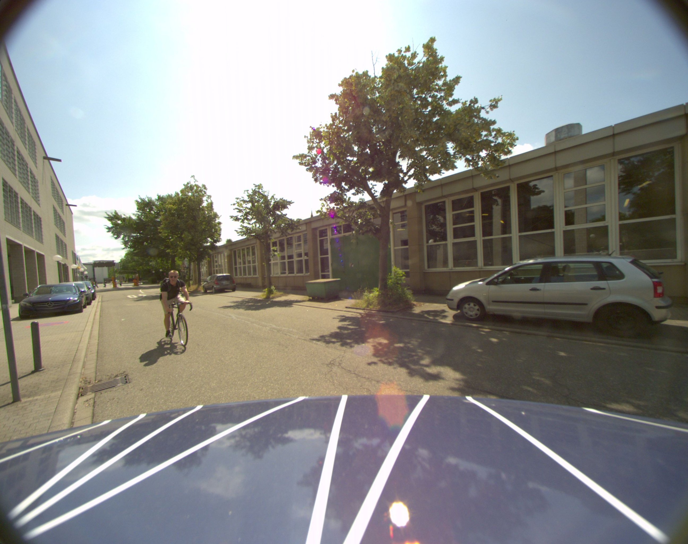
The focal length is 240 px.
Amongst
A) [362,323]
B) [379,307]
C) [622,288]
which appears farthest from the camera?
[379,307]

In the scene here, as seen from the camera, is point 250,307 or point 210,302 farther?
point 210,302

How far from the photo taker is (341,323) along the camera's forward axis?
724cm

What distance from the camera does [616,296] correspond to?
4206 mm

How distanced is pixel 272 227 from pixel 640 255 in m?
15.5

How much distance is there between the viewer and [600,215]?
53.5 feet

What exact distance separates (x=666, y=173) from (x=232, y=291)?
80.6ft

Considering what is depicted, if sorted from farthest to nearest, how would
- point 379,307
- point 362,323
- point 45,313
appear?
1. point 45,313
2. point 379,307
3. point 362,323

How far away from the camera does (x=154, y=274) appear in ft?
256

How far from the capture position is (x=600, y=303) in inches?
171

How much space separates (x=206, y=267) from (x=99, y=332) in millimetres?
30002

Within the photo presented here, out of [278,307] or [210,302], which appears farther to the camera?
[210,302]

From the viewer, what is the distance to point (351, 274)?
14.5 m

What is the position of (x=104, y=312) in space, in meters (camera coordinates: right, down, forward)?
(-12.58, 1.97, 12.66)

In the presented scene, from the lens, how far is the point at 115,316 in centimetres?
1091

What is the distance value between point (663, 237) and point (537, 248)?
8.60ft

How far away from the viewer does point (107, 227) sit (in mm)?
43396

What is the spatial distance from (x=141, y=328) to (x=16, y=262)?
2303 cm

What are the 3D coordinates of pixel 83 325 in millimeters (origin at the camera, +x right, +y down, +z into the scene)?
(-9713, 1888, 8959)

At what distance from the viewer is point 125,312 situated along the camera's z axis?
12096 millimetres

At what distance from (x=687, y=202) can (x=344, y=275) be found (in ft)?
40.8

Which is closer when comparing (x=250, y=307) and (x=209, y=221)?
(x=250, y=307)

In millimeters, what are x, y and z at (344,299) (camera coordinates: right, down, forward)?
(-46, 1215, 11989)
